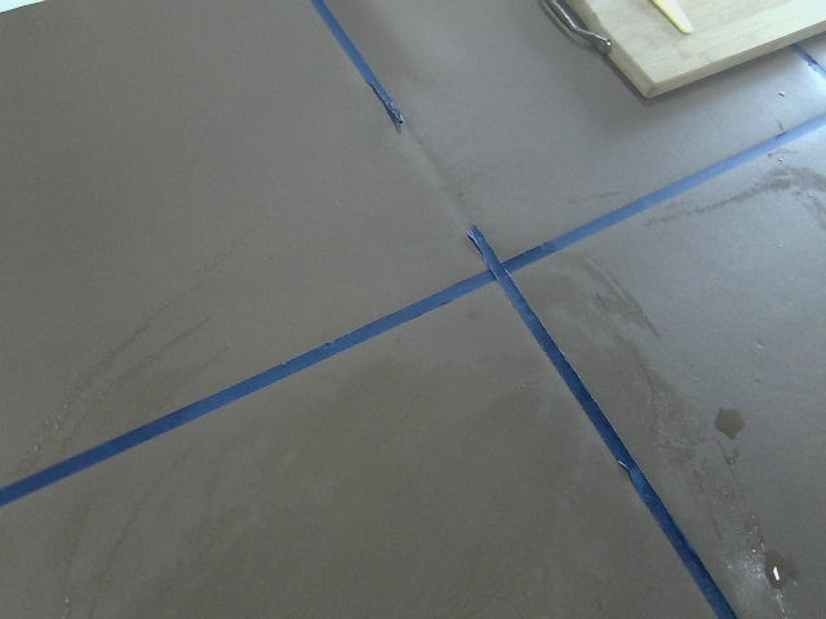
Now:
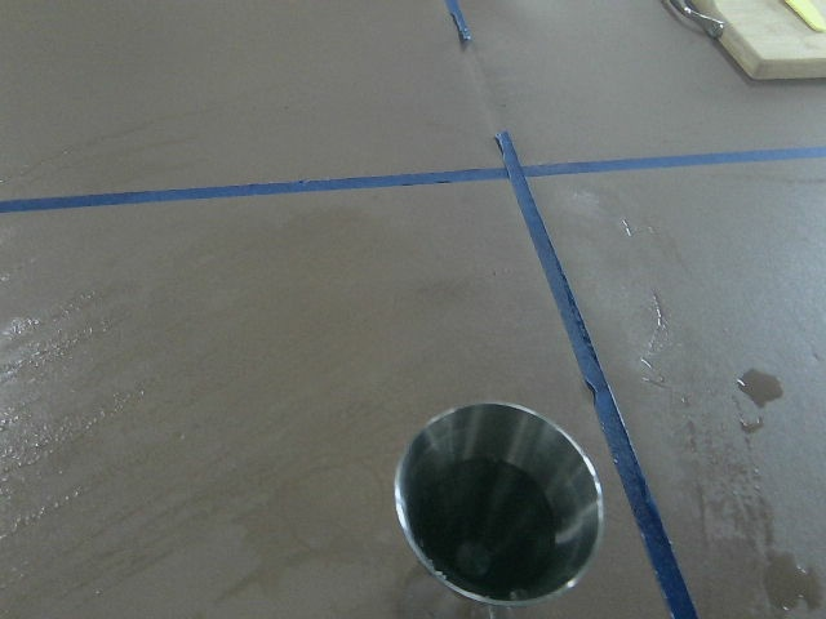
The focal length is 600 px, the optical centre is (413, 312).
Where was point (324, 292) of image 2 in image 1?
[401, 454]
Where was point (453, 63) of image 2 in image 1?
[396, 151]
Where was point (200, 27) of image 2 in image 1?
[126, 170]
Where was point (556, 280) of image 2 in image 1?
[568, 376]
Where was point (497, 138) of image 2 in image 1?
[470, 236]
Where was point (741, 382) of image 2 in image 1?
[716, 423]
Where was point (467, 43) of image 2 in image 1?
[400, 122]
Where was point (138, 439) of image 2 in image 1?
out of view
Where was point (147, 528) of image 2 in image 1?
out of view
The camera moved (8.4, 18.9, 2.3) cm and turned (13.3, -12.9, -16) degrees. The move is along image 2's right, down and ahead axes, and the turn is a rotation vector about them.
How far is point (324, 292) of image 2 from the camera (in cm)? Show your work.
Match in image 1: (401, 454)
Lens distortion: small
With the camera's turn undone = (401, 454) rotated by (-13.3, 12.9, 16) degrees = (477, 624)
Shift in y = 624 - 292 = 332 px
Pixels from centre = 624 - 312 = 312 px
Depth = (focal length * move down - pixels from centre * move ahead) / shift = (600 * 18.9 - 312 * 2.3) / 332 = (11340 - 717.6) / 332 = 10622.4 / 332 = 32.0 cm
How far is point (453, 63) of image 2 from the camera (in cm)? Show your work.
Match in image 1: (396, 151)
Lens distortion: small
With the camera's turn undone = (396, 151) rotated by (-13.3, 12.9, 16) degrees = (556, 311)
Shift in y = 311 - 63 = 248 px
Pixels from centre = 311 - 312 = -1 px
Depth = (focal length * move down - pixels from centre * move ahead) / shift = (600 * 18.9 - (-1) * 2.3) / 248 = (11340 - (-2.3)) / 248 = 11342.3 / 248 = 45.7 cm
